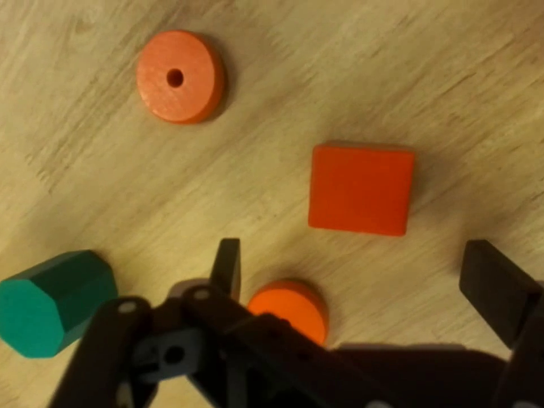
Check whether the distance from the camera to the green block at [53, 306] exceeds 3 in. yes
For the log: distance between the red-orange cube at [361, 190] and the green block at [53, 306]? Around 135 mm.
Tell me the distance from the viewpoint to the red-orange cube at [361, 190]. It's roughly 136 mm from the lens.
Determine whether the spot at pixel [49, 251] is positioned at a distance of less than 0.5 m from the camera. yes
